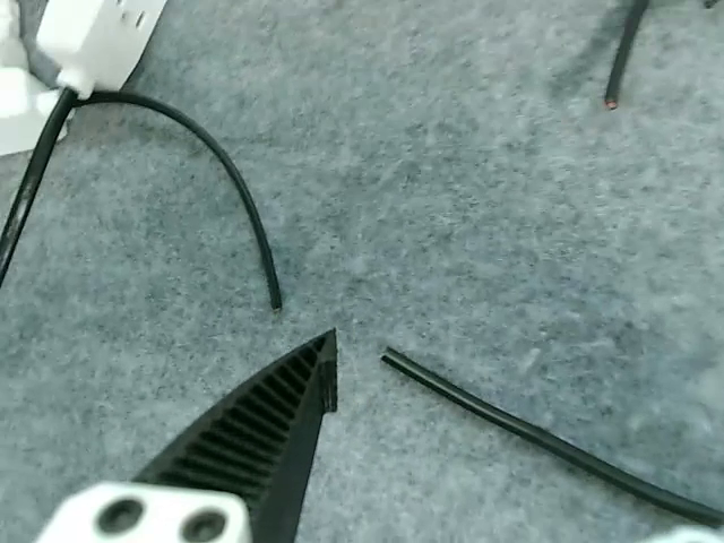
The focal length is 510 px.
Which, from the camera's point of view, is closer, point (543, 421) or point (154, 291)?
point (543, 421)

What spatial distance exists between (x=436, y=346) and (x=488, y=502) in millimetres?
50

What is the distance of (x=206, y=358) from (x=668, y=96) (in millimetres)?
179

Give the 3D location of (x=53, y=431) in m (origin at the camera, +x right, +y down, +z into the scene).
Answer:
(-0.111, 0.058, 0.185)

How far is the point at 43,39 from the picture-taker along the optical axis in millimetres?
173

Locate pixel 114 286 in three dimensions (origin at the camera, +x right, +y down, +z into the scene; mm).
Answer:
(-91, 6, 189)

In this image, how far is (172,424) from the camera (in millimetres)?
179

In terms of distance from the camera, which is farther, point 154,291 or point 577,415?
point 154,291

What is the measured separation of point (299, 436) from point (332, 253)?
8.3 cm

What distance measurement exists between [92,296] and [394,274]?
0.112 metres

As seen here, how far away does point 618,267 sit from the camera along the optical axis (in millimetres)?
163

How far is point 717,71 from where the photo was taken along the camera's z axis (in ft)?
0.547

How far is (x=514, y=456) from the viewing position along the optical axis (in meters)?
0.160

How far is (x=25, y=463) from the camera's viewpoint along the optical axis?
0.606 feet

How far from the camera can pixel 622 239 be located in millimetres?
164

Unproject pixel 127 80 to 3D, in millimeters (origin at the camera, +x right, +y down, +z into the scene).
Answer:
(-91, -74, 200)

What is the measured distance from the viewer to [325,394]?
0.414 ft

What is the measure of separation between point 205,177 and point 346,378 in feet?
0.296

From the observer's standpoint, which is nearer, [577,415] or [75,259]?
[577,415]

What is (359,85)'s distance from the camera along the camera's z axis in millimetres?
185
